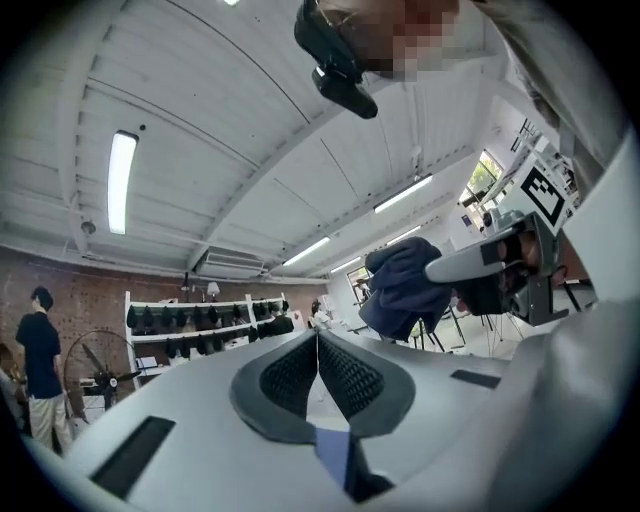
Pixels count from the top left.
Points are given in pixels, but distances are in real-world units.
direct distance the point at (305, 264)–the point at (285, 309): 176 cm
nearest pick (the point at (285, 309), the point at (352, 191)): the point at (352, 191)
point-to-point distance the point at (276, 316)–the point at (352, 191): 287 cm
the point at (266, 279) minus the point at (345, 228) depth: 60 cm
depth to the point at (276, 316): 304 cm
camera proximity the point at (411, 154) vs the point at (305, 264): the point at (411, 154)
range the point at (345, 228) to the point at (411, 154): 188 cm
